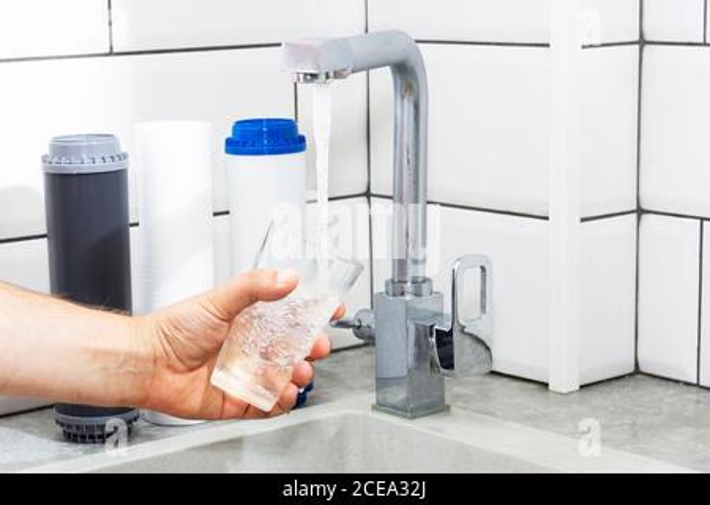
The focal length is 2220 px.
Q: how far away is the drinking glass from the camera in this shot
(in metres) Leave out the unit.
A: 1.60
Q: How much distance separates the camera from pixel (524, 54)? (in metres) Leave out the unit.
A: 1.93
Q: camera distance: pixel (369, 240) less than the water filter cartridge at (87, 248)?
A: No
